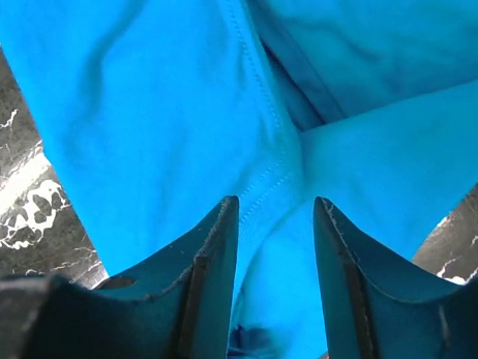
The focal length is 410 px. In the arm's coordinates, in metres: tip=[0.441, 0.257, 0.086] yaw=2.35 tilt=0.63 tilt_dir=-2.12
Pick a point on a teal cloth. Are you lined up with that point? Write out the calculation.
Teal cloth: at (276, 55)
Where the gripper would land if it went straight down: (287, 179)
Error right in the image ≈ -0.010 m
Error up in the image ≈ 0.052 m
Image right, in the arm's axes = (cos(yaw), sin(yaw)) = (cos(2.35), sin(2.35)) = (-0.703, 0.711)
Image up, in the arm's axes = (-sin(yaw), cos(yaw)) = (-0.711, -0.703)
Move = error right · image right + error up · image up = -0.010 · (-0.703, 0.711) + 0.052 · (-0.711, -0.703) = (-0.030, -0.044) m
New position = tip + move = (0.441, 0.257) + (-0.030, -0.044) = (0.411, 0.213) m
Length of the move = √((-0.030)² + (-0.044)²) = 0.053 m
Lined up (within 0.02 m)? 0.053 ≥ 0.02, so no
